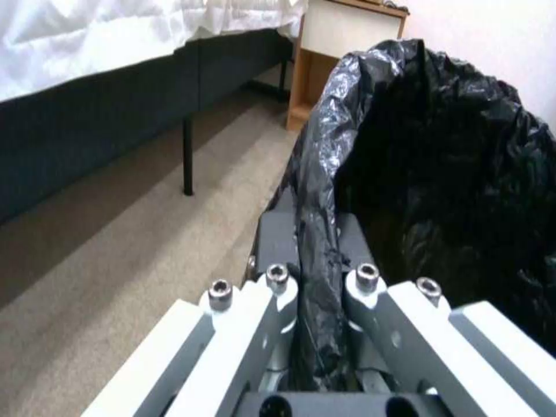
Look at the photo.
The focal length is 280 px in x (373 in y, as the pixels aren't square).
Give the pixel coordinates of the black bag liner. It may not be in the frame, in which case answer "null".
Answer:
(440, 174)
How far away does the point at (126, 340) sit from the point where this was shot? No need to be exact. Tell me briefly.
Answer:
The point at (126, 340) sits 472 millimetres from the camera.
